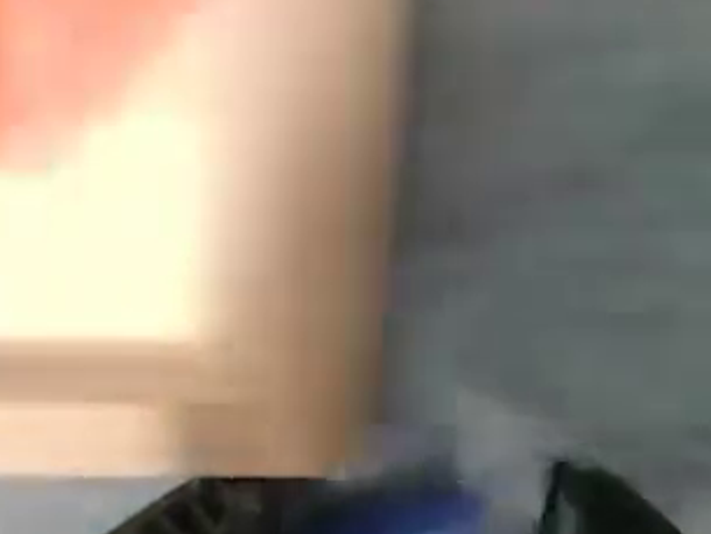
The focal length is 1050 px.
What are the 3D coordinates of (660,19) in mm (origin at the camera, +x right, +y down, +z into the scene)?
(28, -22, 96)

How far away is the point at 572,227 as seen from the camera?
10.4 centimetres

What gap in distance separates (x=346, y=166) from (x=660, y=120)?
30 mm

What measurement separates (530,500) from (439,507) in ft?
0.03

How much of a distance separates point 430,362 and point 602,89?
0.03 metres

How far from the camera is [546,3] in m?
0.10

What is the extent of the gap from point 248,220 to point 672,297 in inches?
1.72

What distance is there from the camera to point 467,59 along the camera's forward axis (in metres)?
0.10

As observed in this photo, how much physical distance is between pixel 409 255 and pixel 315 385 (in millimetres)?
17

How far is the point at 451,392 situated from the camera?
112 mm

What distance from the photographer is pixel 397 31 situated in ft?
0.32

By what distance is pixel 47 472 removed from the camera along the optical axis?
4.28 inches

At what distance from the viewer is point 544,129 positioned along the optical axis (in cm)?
10.0

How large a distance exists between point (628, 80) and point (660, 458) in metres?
0.04

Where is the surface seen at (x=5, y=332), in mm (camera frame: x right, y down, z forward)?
(-37, 7, 110)

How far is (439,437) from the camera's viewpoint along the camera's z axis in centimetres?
11.4

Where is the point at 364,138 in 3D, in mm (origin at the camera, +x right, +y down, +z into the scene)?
(1, -12, 100)

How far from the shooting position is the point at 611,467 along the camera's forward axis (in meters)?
0.12
